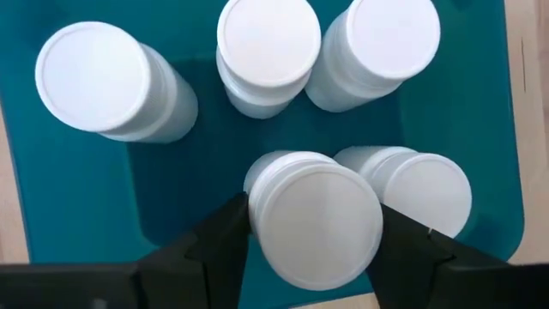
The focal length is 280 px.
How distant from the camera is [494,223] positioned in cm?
12.0

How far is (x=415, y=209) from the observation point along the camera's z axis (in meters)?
0.100

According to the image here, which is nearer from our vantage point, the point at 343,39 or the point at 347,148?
the point at 343,39

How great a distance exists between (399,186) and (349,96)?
0.152 ft

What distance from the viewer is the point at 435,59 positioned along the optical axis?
14.1 centimetres

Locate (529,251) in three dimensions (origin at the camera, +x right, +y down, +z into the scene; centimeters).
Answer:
(17.4, 6.5, 18.9)

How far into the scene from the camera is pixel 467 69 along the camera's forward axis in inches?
4.89

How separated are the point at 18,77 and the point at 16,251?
0.383 ft

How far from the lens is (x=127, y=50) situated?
8.8 centimetres

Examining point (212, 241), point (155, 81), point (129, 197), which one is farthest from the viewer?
point (129, 197)

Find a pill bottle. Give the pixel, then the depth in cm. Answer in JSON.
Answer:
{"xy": [316, 225], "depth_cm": 8.0}

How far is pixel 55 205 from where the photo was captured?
0.102 meters

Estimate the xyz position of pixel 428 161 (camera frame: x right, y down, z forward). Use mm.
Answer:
(55, 2, 100)

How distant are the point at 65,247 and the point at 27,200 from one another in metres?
0.024

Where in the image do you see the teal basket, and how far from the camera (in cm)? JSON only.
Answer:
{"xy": [77, 189], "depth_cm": 11.6}

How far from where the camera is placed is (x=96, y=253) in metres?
0.121

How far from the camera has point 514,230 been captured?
11.3 cm

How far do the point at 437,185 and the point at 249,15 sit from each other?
8.9cm

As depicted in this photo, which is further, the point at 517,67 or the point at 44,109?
the point at 517,67
